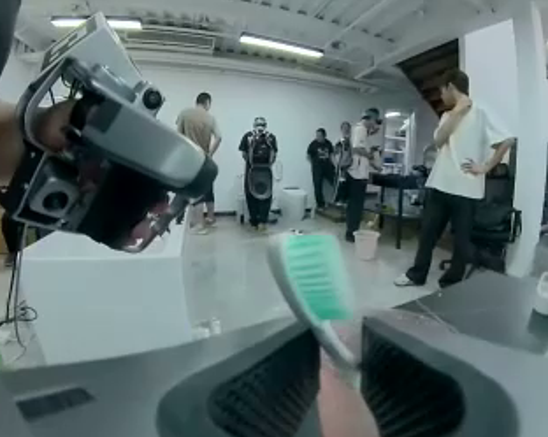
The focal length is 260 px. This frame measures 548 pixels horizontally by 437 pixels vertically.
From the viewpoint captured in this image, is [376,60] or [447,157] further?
[376,60]

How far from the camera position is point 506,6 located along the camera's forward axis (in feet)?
4.447

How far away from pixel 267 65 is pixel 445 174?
3.357 m

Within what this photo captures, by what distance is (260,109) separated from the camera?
4.023m

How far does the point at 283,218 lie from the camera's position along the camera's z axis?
14.055ft

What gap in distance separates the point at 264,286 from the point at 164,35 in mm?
3451

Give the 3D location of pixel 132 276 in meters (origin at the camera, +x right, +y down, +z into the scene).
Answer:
(-0.512, 0.210, 0.950)

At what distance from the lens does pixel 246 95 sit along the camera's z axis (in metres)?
3.932

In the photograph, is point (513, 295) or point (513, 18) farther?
point (513, 18)

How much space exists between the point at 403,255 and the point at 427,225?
0.952 meters

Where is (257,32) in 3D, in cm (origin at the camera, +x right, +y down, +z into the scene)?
(-32.2, -239.8, 304.7)

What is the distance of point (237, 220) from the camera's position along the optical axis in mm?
4173

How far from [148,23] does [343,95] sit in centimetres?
320.4

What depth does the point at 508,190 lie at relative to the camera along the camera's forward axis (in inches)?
66.10

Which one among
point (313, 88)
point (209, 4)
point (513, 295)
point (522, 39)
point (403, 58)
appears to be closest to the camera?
point (513, 295)

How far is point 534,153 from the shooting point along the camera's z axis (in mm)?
1402

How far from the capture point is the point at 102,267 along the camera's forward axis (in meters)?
0.913

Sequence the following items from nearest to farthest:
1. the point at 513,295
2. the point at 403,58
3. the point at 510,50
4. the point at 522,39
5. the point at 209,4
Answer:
the point at 513,295 < the point at 522,39 < the point at 510,50 < the point at 209,4 < the point at 403,58

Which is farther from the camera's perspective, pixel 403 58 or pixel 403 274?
pixel 403 58

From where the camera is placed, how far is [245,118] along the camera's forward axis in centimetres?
401.2

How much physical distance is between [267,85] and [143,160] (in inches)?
171.17

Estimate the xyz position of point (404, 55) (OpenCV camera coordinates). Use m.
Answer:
(1.669, -2.205, 2.862)

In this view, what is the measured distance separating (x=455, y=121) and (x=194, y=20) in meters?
3.356
